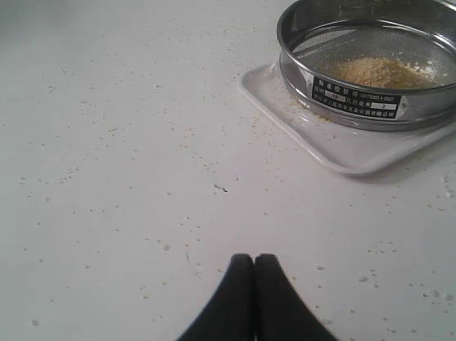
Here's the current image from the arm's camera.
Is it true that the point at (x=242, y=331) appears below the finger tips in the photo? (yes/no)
yes
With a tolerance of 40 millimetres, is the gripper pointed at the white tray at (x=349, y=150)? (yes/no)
no
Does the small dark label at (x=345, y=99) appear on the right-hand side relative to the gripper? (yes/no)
yes
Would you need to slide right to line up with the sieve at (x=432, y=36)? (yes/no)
yes
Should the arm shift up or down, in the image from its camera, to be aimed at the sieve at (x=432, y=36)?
up
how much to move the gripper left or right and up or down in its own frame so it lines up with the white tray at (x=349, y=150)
86 millimetres to the right, then 28 millimetres down
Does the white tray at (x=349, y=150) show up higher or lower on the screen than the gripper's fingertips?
higher
